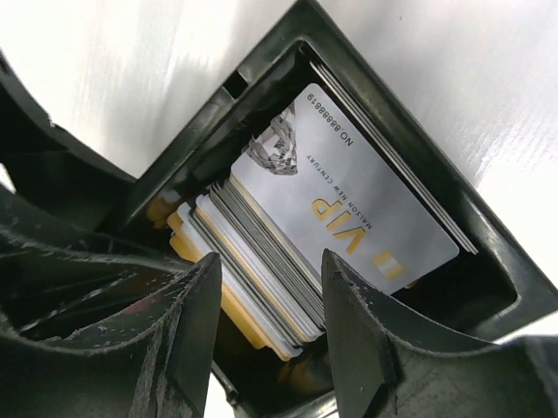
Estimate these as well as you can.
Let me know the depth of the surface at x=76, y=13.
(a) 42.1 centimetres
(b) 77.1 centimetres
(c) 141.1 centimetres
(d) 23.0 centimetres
d
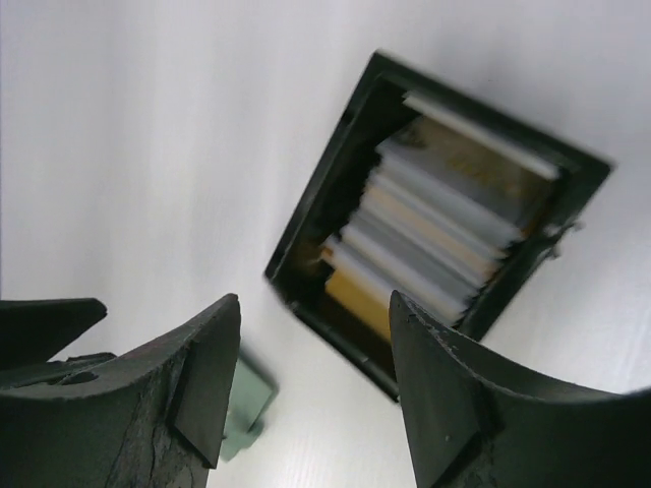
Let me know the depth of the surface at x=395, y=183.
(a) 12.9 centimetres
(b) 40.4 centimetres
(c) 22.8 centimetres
c
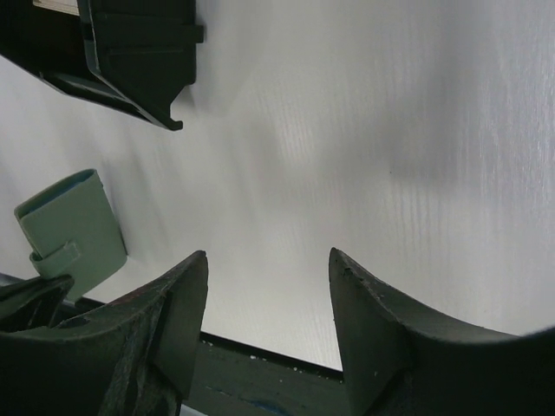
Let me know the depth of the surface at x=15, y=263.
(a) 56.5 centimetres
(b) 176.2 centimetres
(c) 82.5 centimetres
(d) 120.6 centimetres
a
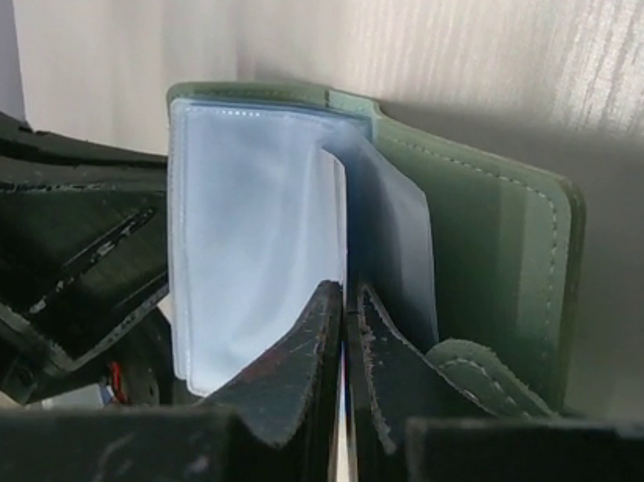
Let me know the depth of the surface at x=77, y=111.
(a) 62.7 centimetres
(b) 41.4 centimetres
b
